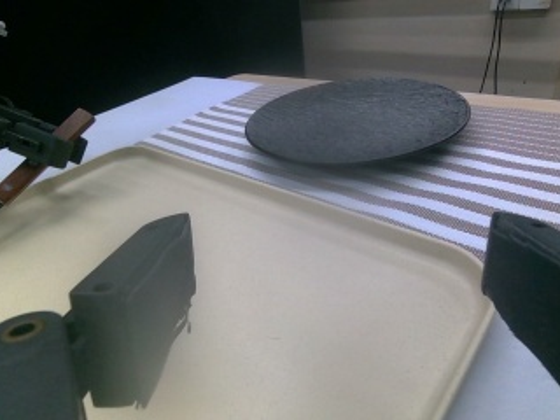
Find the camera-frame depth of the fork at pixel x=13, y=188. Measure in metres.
approximately 0.309 meters
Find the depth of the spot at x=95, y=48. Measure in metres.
approximately 0.800 meters
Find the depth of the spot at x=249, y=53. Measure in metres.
approximately 1.169 meters
